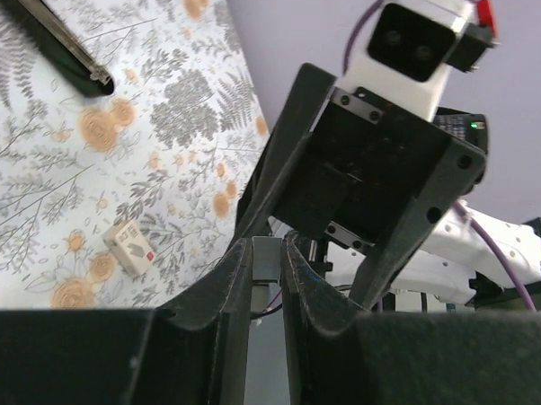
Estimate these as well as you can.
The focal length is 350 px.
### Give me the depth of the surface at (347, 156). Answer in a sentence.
The depth is 215 millimeters.

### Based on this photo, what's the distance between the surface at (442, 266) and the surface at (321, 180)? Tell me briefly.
approx 320 millimeters

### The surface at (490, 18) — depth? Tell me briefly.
Roughly 173 millimeters.

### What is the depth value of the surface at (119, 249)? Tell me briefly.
Maybe 361 millimeters.

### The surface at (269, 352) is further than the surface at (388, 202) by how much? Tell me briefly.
Close to 412 millimeters.

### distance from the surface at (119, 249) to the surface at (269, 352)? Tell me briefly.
About 381 millimeters, straight-line.

